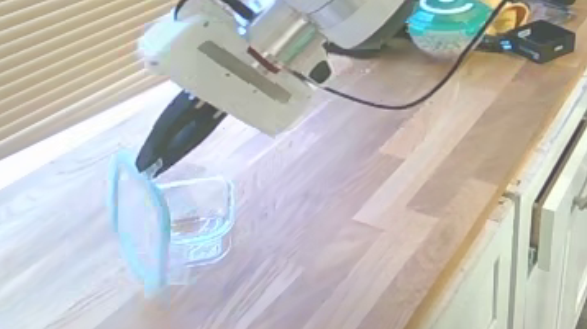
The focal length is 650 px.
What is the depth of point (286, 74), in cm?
67.6
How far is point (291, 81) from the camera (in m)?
0.681
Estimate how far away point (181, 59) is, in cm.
59.1
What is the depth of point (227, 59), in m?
0.626
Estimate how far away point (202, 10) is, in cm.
58.7
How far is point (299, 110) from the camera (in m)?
0.720
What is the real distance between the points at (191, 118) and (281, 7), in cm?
14.6
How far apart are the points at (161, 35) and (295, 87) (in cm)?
16.2
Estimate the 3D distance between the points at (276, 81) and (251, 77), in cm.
3.2
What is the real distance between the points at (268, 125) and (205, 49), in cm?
13.8
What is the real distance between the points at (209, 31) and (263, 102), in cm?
11.9
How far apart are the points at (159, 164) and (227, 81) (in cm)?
11.4
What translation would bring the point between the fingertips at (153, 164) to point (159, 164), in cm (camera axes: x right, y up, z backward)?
1.0, 0.1, 1.0
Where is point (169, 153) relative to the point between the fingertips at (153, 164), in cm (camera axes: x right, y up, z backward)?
2.1, 1.3, 1.1
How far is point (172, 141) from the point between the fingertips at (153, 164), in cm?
4.0
